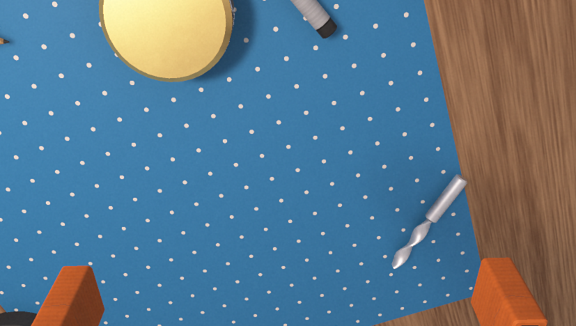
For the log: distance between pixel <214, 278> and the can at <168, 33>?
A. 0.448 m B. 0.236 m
B. 0.236 m
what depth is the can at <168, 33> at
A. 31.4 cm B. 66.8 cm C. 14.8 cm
A. 31.4 cm
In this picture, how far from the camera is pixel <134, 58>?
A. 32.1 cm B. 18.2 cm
A. 32.1 cm
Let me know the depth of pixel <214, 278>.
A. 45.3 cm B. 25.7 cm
A. 45.3 cm
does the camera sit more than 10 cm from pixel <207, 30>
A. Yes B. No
A. Yes
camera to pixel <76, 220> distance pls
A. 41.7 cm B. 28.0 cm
A. 41.7 cm
